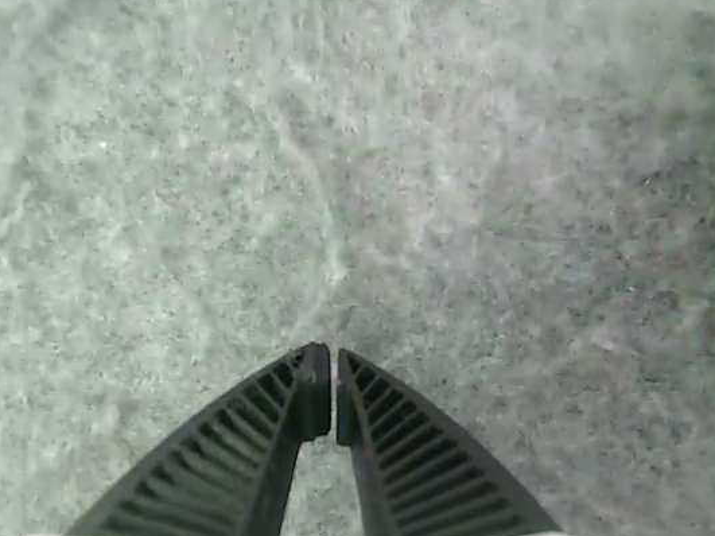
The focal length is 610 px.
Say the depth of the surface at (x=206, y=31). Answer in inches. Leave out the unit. 6.3
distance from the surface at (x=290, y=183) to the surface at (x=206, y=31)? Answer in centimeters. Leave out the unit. 4.7
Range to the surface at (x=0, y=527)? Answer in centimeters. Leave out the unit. 14.3
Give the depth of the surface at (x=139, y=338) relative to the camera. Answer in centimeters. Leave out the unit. 14.9
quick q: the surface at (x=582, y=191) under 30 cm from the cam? Yes.
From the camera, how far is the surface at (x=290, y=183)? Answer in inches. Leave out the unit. 6.1
